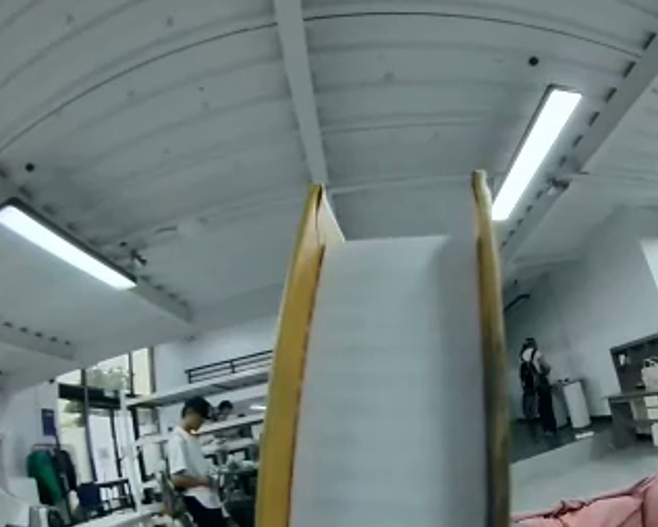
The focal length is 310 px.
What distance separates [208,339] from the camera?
15.660 feet

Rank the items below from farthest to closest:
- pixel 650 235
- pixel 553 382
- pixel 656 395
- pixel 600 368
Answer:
pixel 553 382 > pixel 600 368 > pixel 650 235 > pixel 656 395

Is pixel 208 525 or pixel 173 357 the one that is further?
pixel 173 357

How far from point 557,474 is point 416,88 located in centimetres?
383.6

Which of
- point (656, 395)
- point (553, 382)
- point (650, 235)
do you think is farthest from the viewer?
point (553, 382)

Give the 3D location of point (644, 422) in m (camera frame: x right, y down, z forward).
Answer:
(3.448, 1.545, 1.996)

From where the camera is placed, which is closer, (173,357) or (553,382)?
(553,382)

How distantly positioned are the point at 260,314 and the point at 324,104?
2354mm

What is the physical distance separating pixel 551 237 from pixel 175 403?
188.17 inches

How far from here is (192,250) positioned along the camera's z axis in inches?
111.72

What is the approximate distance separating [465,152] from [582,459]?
139.90 inches

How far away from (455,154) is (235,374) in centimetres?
263.5

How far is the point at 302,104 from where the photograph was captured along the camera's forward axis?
5.468ft

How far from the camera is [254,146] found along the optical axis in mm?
2085

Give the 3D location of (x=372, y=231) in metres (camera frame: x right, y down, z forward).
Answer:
(0.402, -0.312, 3.058)

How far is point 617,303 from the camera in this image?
2.756 meters

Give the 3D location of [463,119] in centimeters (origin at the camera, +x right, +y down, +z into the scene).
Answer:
(82.9, -101.2, 200.1)

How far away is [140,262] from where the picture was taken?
233.3 cm

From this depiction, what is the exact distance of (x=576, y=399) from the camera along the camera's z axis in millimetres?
3152

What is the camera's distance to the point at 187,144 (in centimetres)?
198.1

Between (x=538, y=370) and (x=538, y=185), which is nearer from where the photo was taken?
(x=538, y=185)

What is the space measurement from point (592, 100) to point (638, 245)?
1.992 meters

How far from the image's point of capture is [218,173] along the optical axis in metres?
2.222
